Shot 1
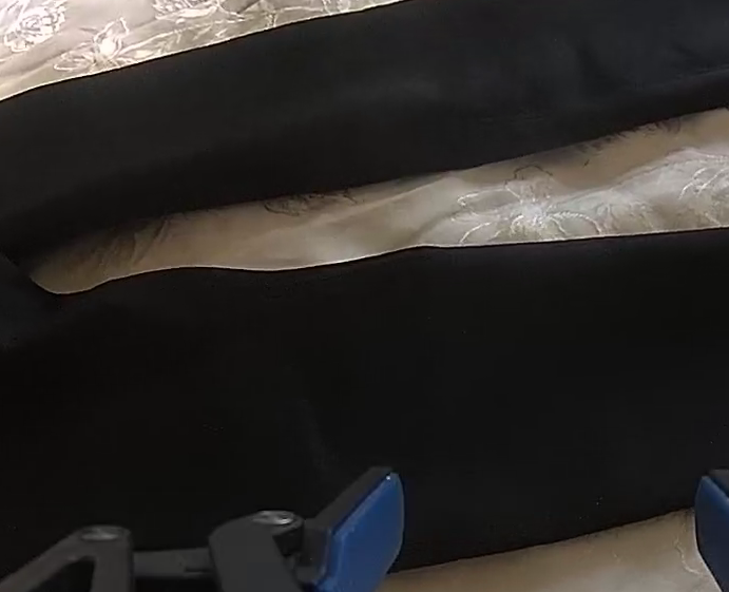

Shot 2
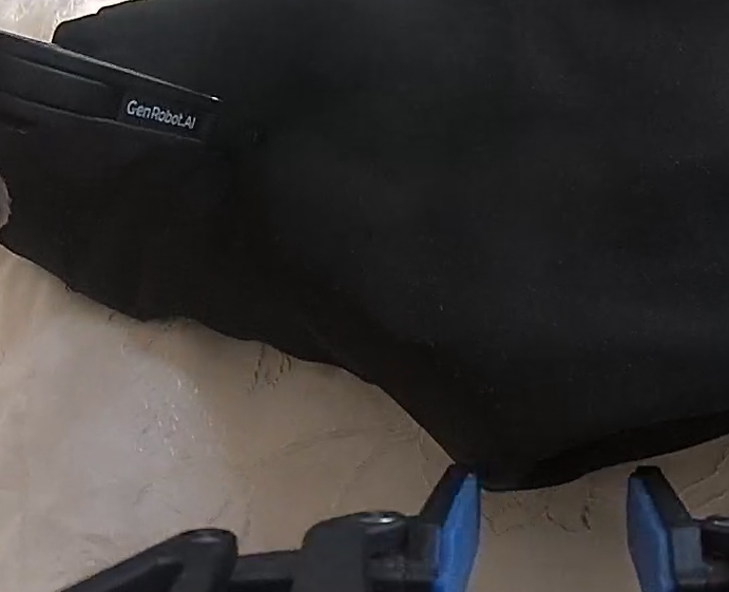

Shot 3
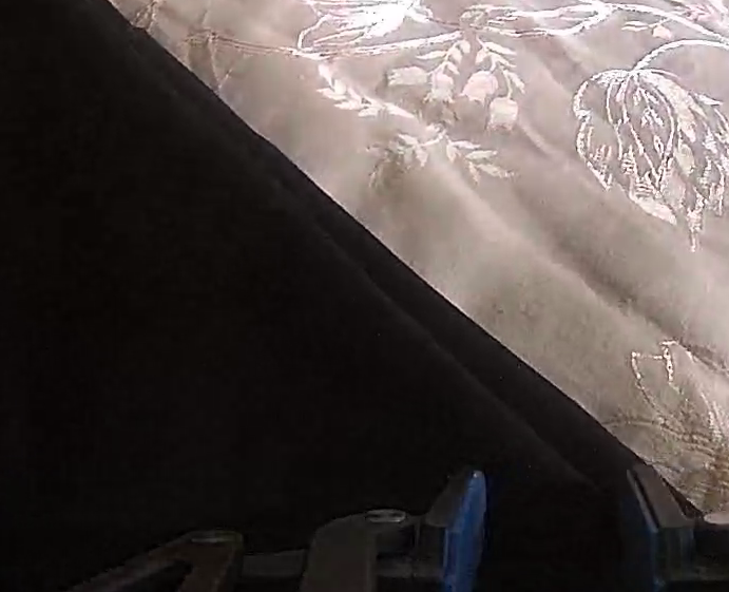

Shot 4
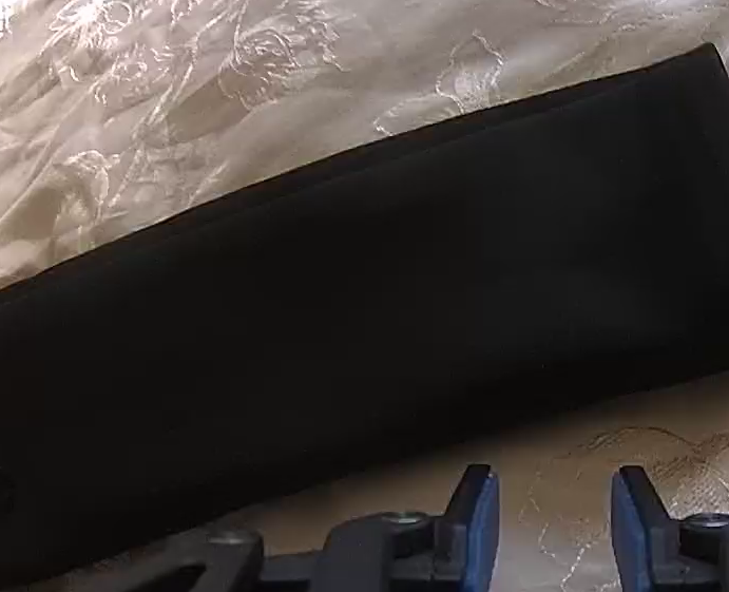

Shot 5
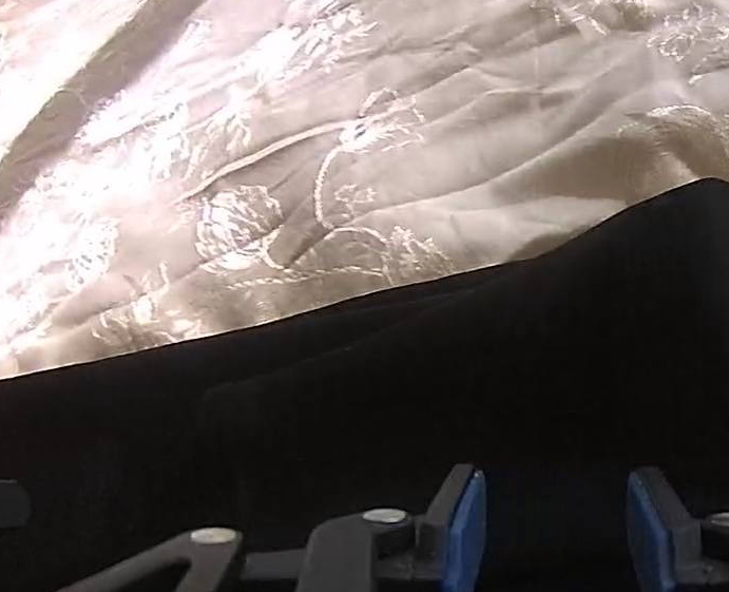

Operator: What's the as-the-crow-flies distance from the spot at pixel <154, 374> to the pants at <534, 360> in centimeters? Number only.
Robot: 18.0
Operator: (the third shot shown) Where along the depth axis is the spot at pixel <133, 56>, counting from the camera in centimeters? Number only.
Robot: 22.6
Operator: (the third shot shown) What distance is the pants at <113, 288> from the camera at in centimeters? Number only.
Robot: 19.5
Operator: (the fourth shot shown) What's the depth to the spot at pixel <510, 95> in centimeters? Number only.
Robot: 23.2
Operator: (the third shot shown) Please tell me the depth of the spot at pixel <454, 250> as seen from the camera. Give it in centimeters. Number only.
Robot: 19.6
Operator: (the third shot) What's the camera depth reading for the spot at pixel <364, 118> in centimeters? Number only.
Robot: 21.9
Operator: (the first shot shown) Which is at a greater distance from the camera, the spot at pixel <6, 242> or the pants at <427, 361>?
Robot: spot at pixel <6, 242>
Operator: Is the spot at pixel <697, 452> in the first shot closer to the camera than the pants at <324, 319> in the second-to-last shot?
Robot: no
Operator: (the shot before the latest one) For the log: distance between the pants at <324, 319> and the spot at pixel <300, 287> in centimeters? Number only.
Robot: 1.4
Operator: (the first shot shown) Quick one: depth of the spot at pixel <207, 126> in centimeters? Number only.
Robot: 38.4
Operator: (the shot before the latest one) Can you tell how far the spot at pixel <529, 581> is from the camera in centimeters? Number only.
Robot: 16.3
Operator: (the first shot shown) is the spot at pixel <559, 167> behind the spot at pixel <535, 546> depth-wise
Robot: yes
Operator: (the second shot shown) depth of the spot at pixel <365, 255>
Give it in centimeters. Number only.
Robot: 20.7
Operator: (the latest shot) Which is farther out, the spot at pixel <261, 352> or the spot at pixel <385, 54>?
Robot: spot at pixel <385, 54>
